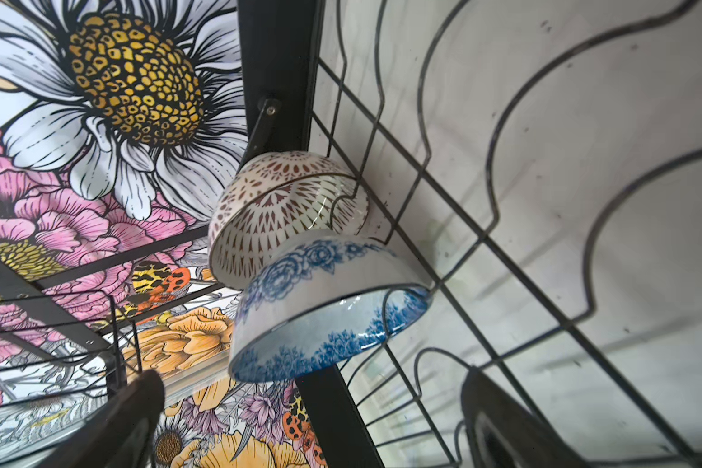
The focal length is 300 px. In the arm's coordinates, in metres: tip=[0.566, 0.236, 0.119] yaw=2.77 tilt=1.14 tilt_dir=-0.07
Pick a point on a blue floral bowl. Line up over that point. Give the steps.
Blue floral bowl: at (323, 273)
Spot straight below the gripper: (509, 273)
Gap right in the picture ≈ -0.037 m
Gap up in the picture ≈ -0.006 m
Picture right, in the arm's axes = (cos(yaw), sin(yaw)) = (cos(2.77), sin(2.77)) = (-0.932, 0.363)
Picture up, in the arm's axes = (-sin(yaw), cos(yaw)) = (-0.363, -0.932)
Move = gap right × picture right + gap up × picture up = -0.037 × (-0.932, 0.363) + (-0.006) × (-0.363, -0.932) = (0.037, -0.008) m
Goal = tip + move = (0.566, 0.236) + (0.037, -0.008) = (0.603, 0.228) m
Length of the move = √(0.037² + (-0.008)²) = 0.038 m
Lined up already (within 0.02 m)? 0.038 ≥ 0.02, so no
